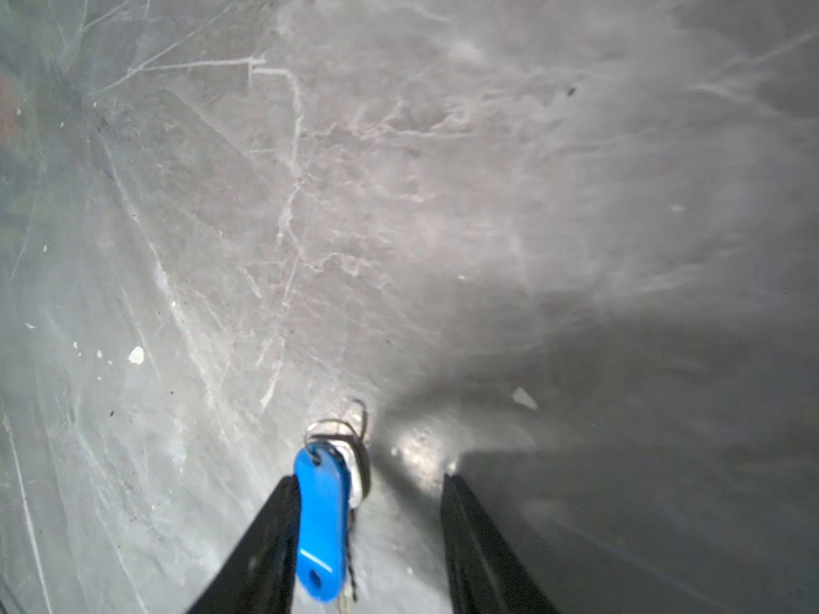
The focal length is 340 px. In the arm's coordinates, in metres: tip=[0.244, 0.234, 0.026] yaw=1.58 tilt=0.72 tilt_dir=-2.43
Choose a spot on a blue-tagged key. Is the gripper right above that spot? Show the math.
Blue-tagged key: pixel (321, 526)
Where the gripper would land: (389, 470)
Gap right in the picture ≈ -0.023 m
Gap up in the picture ≈ -0.019 m
Picture right, in the arm's axes = (cos(yaw), sin(yaw)) = (cos(1.58), sin(1.58)) = (-0.009, 1.000)
Picture up, in the arm's axes = (-sin(yaw), cos(yaw)) = (-1.000, -0.009)
Move = gap right × picture right + gap up × picture up = -0.023 × (-0.009, 1.000) + (-0.019) × (-1.000, -0.009) = (0.019, -0.023) m
Goal = tip + move = (0.244, 0.234) + (0.019, -0.023) = (0.263, 0.211) m
Length of the move = √(0.019² + (-0.023)²) = 0.030 m
Lined up (within 0.02 m)? 0.030 ≥ 0.02, so no
